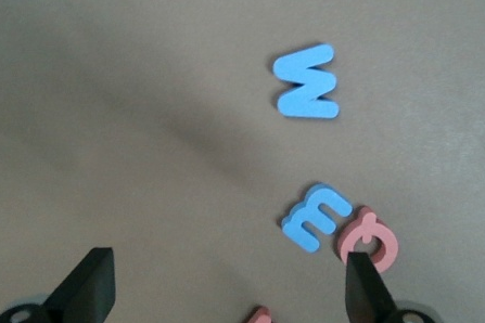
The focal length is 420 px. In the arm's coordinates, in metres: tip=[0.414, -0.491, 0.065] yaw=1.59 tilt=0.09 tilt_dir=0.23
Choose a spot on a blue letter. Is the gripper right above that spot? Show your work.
Blue letter: pixel (303, 102)
Where the gripper would land: (236, 203)
Offset right in the image ≈ 0.036 m
Offset up in the image ≈ 0.057 m
Image right, in the arm's axes = (cos(yaw), sin(yaw)) = (cos(1.59), sin(1.59)) = (-0.019, 1.000)
Image up, in the arm's axes = (-sin(yaw), cos(yaw)) = (-1.000, -0.019)
Move = offset right × image right + offset up × image up = 0.036 × (-0.019, 1.000) + 0.057 × (-1.000, -0.019) = (-0.058, 0.035) m
Target = tip + move = (0.414, -0.491) + (-0.058, 0.035) = (0.356, -0.456) m
Length of the move = √((-0.058)² + 0.035²) = 0.068 m
Lined up (within 0.02 m)? 0.068 ≥ 0.02, so no
